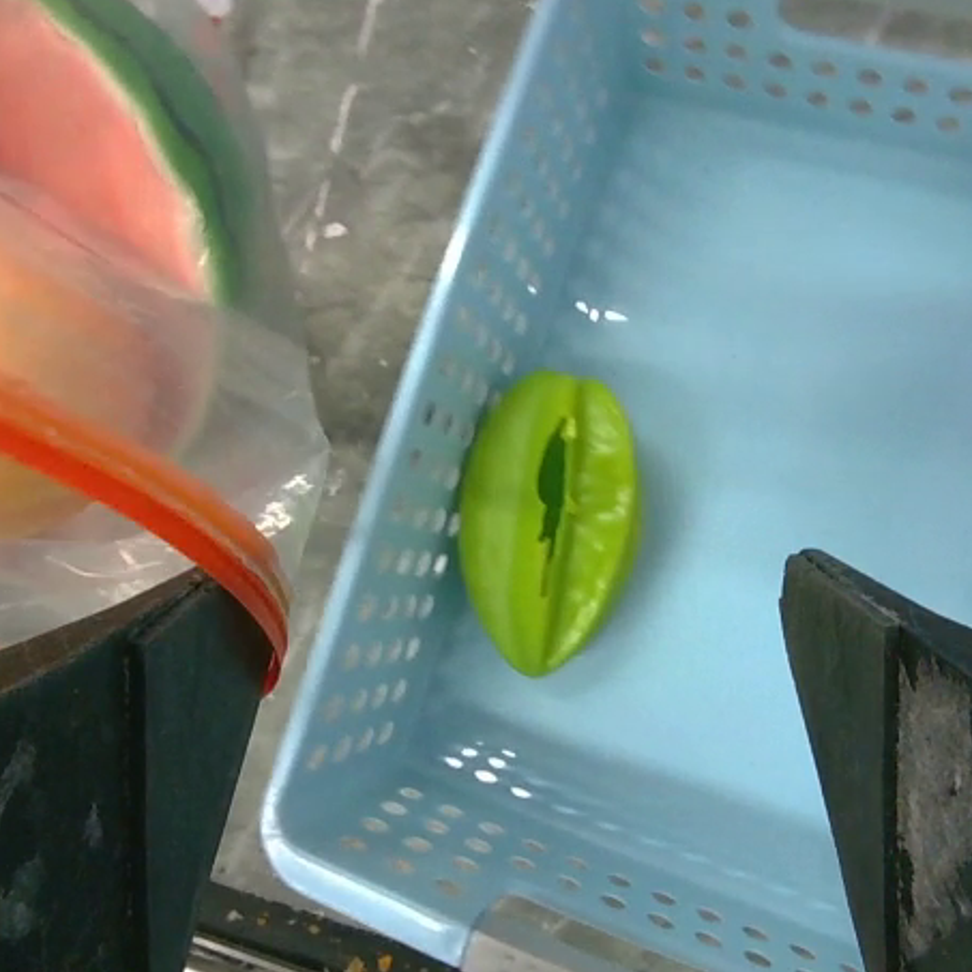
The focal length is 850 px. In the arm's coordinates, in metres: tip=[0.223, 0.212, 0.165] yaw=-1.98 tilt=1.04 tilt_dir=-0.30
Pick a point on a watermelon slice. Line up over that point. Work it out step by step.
Watermelon slice: pixel (54, 84)
Spot straight below the gripper: (632, 574)
Gap right in the picture ≈ -0.114 m
Gap up in the picture ≈ 0.107 m
Picture right, in the arm's axes = (cos(yaw), sin(yaw)) = (cos(-1.98), sin(-1.98)) = (-0.398, -0.917)
Picture up, in the arm's axes = (-sin(yaw), cos(yaw)) = (0.917, -0.398)
Move = gap right * picture right + gap up * picture up = -0.114 * (-0.398, -0.917) + 0.107 * (0.917, -0.398) = (0.143, 0.062) m
Target = tip + move = (0.223, 0.212) + (0.143, 0.062) = (0.366, 0.274) m
Length of the move = sqrt(0.143^2 + 0.062^2) = 0.156 m
Lined up already (within 0.02 m)? 0.156 >= 0.02, so no
